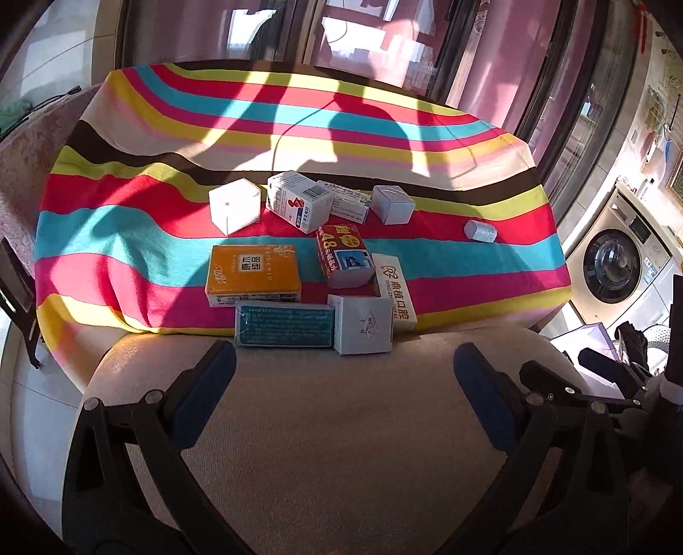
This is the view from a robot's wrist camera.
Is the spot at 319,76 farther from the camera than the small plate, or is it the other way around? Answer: no small plate in this image
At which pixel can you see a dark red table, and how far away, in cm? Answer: not in the image
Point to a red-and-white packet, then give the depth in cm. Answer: 344,255, 23 centimeters
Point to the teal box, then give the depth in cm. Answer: 284,328, 17 centimeters
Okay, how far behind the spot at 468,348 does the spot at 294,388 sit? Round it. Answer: about 5 centimeters
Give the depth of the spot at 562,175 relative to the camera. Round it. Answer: about 106 centimeters
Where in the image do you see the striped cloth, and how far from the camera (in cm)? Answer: 128,239, 17 centimeters
